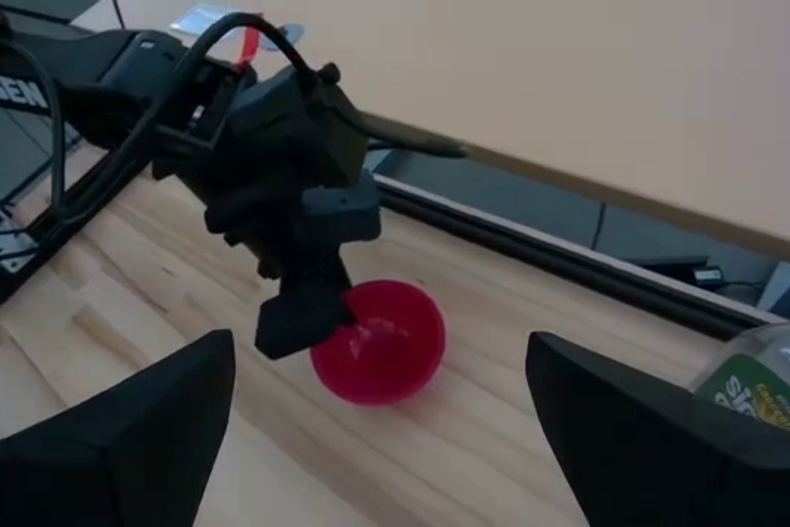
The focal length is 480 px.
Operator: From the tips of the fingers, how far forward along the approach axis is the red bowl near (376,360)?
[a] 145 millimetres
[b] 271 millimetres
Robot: [b] 271 millimetres
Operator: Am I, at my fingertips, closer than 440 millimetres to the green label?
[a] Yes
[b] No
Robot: [a] Yes
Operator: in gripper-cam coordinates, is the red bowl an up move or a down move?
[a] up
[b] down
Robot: [b] down
